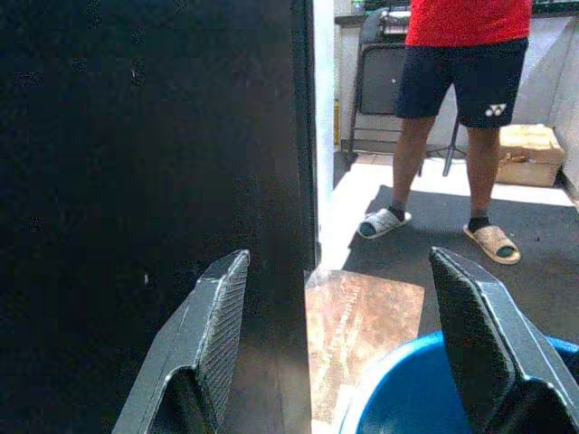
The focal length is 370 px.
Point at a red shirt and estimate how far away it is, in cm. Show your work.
Pixel: (471, 20)
Edge pixels: (410, 23), (529, 23)
Size in pixels = 529 - 410 = 119 px
Real size ~ 34.1 cm
Distance = focal length * real size / size in pixels = 370 * 34.1 / 119 = 106.0 cm
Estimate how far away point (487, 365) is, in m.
0.07
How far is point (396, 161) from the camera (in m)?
1.41
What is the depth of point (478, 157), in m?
1.29
